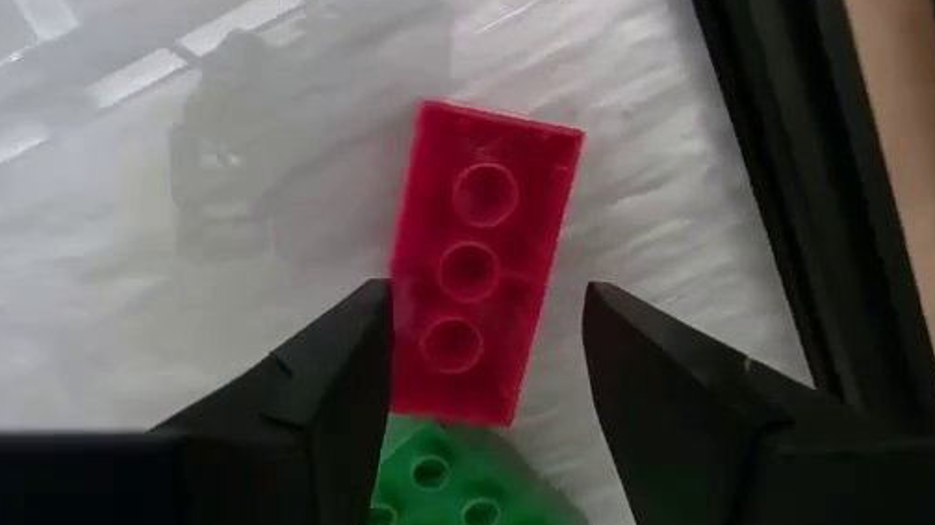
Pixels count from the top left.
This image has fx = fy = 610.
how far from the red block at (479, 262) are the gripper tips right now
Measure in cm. About 1.9 cm.
